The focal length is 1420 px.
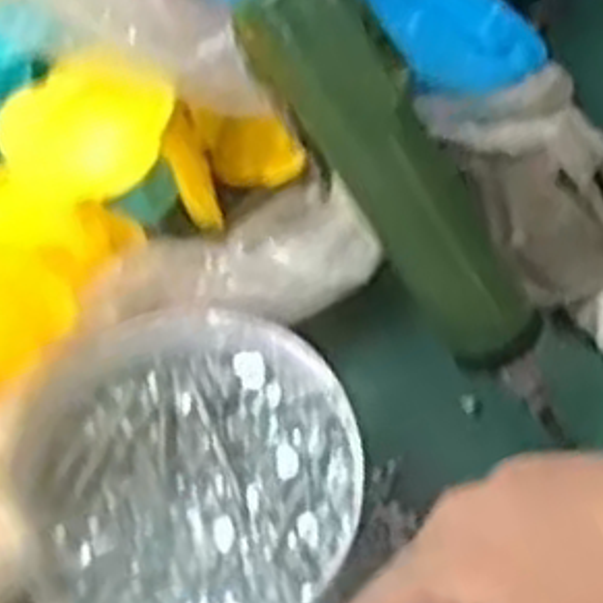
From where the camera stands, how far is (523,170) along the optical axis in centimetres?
62.6

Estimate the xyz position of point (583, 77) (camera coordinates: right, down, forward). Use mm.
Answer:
(141, -112, 700)

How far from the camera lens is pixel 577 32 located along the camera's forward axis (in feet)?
2.304

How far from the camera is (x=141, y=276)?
0.609m

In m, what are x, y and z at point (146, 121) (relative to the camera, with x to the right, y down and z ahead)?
(-0.068, -0.079, 0.626)

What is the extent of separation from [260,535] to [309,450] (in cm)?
4.1

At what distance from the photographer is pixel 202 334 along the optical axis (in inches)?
24.64

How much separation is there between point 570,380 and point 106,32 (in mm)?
252

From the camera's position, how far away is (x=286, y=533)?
0.597 metres

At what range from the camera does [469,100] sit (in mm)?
604

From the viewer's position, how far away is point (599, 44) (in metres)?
0.699

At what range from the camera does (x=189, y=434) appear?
614 mm

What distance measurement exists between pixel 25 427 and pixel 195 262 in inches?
3.90

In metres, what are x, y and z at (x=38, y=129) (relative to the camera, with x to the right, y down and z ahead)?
(-0.114, -0.075, 0.626)

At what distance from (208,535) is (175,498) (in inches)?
0.85

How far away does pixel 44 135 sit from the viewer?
2.056 feet

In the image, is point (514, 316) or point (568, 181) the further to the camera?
point (568, 181)

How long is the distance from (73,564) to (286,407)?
0.109 metres

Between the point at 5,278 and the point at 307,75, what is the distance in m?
0.152
